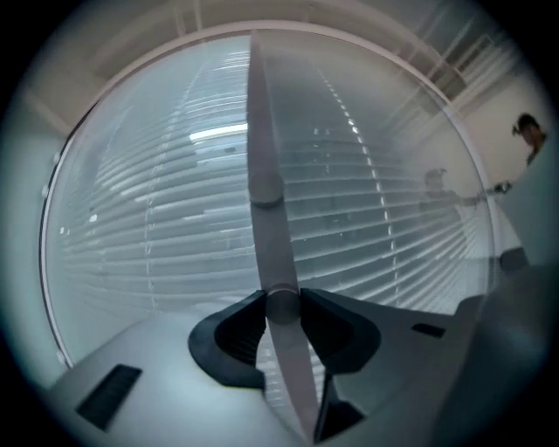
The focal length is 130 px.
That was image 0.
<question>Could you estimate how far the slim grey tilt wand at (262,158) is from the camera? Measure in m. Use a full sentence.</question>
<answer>From where the picture was taken, the slim grey tilt wand at (262,158) is about 0.122 m away.</answer>
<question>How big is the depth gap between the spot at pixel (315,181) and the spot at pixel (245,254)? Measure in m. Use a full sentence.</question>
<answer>The additional distance from the camera to the spot at pixel (315,181), beyond the spot at pixel (245,254), is 0.025 m.</answer>
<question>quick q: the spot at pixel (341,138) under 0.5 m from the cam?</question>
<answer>Yep.</answer>
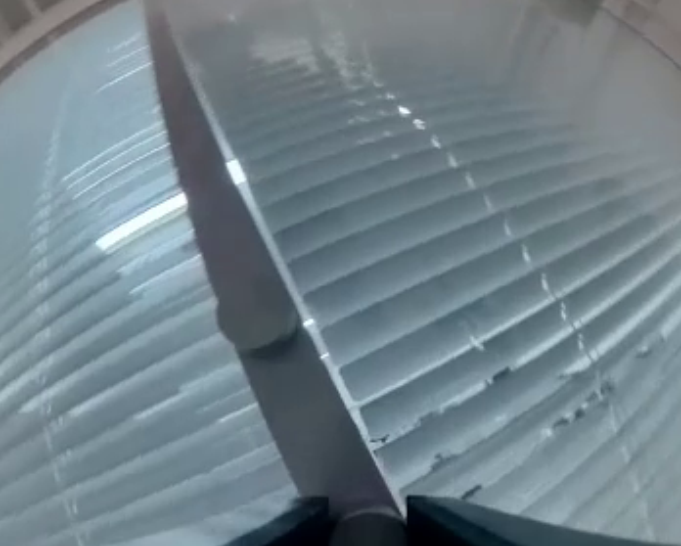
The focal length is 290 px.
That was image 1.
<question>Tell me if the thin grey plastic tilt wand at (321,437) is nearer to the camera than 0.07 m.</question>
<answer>Nope.</answer>
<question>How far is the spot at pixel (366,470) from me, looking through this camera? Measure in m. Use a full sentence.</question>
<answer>Seen from the camera, the spot at pixel (366,470) lies at a depth of 0.093 m.</answer>
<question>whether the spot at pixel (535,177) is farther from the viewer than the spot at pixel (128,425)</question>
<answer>Yep.</answer>
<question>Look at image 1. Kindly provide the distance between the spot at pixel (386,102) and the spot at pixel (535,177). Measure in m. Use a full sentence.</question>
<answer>The distance of the spot at pixel (386,102) from the spot at pixel (535,177) is about 0.137 m.</answer>
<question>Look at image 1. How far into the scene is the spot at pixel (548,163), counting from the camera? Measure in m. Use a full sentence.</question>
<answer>The spot at pixel (548,163) is at a depth of 0.218 m.</answer>
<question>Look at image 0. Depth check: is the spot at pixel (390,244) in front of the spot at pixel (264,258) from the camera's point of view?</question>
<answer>Nope.</answer>
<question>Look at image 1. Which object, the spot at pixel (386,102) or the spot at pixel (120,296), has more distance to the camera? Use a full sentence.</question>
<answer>For the spot at pixel (386,102) versus the spot at pixel (120,296), the deeper object is the spot at pixel (386,102).</answer>
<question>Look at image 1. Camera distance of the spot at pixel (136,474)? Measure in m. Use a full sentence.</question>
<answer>The camera's distance to the spot at pixel (136,474) comes out to 0.119 m.</answer>
